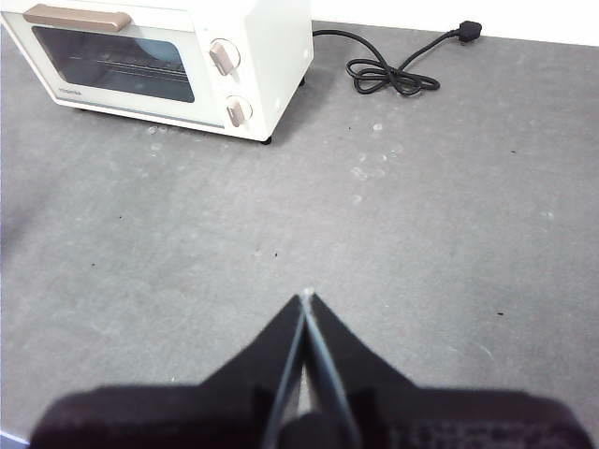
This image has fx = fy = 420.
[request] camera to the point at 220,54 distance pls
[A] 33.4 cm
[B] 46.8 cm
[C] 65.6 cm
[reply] [B]
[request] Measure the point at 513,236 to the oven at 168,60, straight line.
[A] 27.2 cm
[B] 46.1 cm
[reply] [B]
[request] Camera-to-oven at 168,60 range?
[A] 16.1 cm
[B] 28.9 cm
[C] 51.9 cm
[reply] [C]
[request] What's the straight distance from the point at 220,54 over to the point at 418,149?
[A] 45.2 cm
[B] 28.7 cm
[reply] [B]
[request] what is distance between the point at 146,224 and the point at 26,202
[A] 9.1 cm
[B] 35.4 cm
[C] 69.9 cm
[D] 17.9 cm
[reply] [D]
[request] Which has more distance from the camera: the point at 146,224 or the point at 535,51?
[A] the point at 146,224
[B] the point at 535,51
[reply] [B]
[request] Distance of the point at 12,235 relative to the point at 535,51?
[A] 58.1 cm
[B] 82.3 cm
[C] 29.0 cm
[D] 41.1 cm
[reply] [B]
